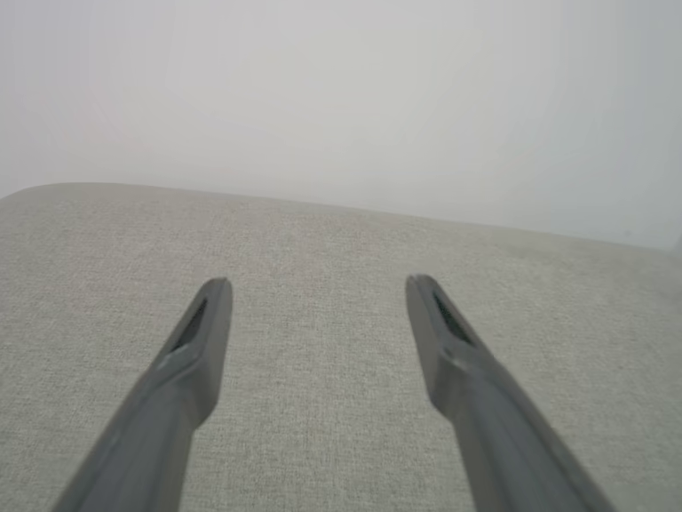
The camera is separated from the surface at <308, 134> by 65.0 centimetres.
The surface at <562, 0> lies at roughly 57.5 centimetres from the camera.
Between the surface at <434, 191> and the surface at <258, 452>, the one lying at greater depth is the surface at <434, 191>.
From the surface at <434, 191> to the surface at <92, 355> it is 56.9 centimetres.
